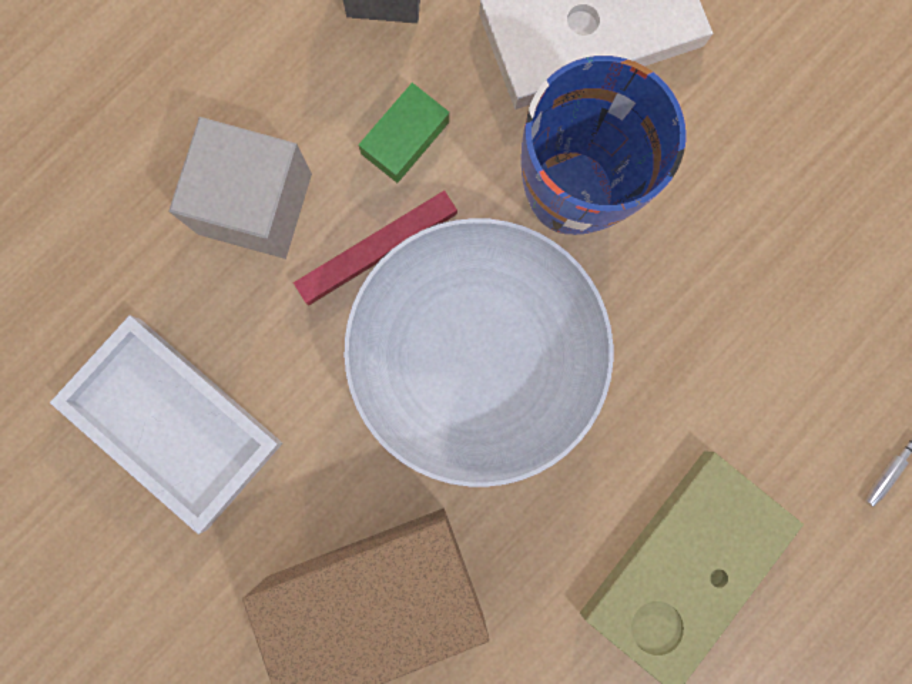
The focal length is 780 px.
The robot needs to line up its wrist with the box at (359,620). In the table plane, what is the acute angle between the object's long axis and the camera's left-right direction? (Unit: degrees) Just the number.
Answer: 21
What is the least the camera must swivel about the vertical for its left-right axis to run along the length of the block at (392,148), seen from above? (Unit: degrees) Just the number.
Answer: 51
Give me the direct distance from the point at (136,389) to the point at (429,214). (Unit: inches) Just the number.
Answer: 6.1
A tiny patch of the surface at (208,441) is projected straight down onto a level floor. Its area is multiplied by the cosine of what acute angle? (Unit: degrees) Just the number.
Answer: 0
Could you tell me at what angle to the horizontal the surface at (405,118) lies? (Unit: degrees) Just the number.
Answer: 0
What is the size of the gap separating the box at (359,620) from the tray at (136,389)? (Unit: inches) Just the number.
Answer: 1.3
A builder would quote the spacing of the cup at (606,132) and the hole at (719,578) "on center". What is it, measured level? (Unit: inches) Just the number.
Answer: 7.3
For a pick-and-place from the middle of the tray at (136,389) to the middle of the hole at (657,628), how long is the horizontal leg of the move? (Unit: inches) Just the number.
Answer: 9.1
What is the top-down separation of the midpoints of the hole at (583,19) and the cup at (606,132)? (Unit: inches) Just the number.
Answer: 3.2
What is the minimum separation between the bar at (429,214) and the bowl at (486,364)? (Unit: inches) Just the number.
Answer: 0.6
